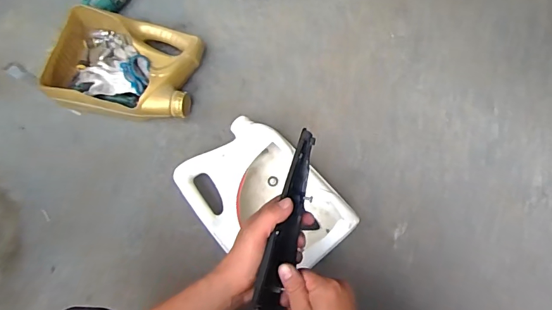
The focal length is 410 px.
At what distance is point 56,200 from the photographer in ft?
2.714

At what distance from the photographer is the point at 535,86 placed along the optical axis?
86.5cm

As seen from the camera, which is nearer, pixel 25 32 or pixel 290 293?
pixel 290 293

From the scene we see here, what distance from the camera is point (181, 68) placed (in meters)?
0.844

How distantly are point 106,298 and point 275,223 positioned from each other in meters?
0.477

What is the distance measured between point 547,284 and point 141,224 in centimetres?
74.8

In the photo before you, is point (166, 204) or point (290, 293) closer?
point (290, 293)

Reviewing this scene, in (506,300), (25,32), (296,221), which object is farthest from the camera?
(25,32)

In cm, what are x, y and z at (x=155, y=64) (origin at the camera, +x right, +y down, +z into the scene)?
(-24.5, -18.3, 83.8)

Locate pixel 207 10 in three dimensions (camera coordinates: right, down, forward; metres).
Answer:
(-0.161, -0.343, 0.977)

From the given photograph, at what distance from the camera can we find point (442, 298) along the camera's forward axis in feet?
2.415

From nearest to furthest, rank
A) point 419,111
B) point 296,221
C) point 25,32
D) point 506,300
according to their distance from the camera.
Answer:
point 296,221 < point 506,300 < point 419,111 < point 25,32

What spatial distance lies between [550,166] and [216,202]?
0.650 meters

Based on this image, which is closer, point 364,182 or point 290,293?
point 290,293

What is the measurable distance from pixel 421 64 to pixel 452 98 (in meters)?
0.099

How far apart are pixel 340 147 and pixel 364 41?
0.834ft

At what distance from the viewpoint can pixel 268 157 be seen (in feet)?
2.674

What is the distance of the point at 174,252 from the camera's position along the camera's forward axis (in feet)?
2.598

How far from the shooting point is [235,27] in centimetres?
94.9

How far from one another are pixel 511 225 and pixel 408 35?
0.450m

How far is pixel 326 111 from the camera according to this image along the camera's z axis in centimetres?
86.5

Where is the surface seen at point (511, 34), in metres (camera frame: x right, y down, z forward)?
(0.514, -0.263, 0.904)

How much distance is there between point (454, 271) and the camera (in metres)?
0.752
